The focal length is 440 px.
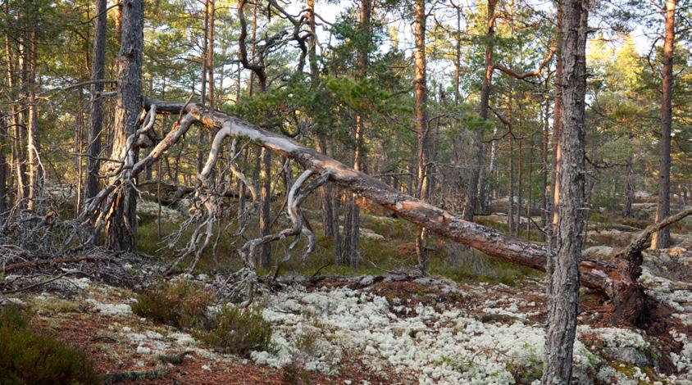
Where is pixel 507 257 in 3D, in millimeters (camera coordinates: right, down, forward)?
(2653, 1068, 7262)

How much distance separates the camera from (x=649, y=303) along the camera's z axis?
732cm

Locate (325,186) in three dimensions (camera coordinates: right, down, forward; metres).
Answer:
(-0.76, -0.22, 16.12)

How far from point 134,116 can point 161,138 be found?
0.94 m

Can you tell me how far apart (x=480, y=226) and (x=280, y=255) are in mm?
8836

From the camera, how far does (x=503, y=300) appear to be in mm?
8688

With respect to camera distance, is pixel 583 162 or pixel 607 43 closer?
pixel 583 162

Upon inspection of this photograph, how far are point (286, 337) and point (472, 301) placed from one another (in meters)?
4.24

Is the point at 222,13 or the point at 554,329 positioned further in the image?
the point at 222,13

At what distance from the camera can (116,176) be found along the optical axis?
8.34 m

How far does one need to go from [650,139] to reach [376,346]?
34.8 m

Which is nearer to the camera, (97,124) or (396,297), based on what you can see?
(396,297)

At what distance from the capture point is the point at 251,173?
21.9 meters

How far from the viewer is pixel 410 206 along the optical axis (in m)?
7.41

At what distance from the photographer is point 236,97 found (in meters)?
27.4

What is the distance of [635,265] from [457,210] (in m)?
9.38

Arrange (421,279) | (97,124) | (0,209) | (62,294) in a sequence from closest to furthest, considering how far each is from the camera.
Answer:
(62,294)
(421,279)
(97,124)
(0,209)

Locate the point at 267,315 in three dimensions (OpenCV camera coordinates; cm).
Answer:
(-119, 188, 674)

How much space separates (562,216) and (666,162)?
55.1ft

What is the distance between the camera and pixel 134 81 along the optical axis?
8.73 meters

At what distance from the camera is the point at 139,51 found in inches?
342

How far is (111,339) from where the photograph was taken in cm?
463

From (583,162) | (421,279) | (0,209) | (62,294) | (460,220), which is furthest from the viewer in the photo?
(0,209)
